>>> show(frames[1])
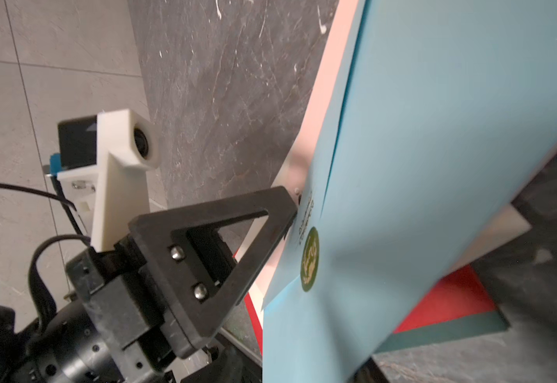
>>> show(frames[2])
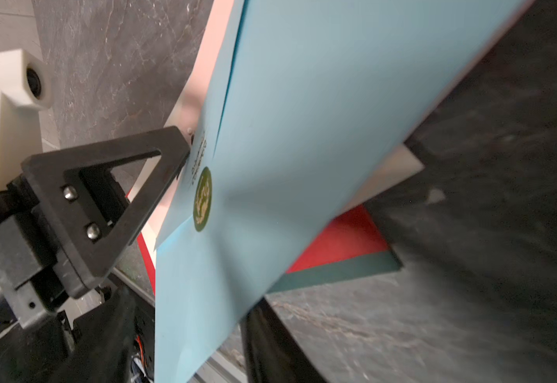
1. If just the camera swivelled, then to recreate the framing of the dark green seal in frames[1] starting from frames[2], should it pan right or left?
left
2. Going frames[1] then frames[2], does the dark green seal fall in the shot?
no
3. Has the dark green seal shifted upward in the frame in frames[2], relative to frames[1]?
yes
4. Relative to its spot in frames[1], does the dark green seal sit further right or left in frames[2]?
left
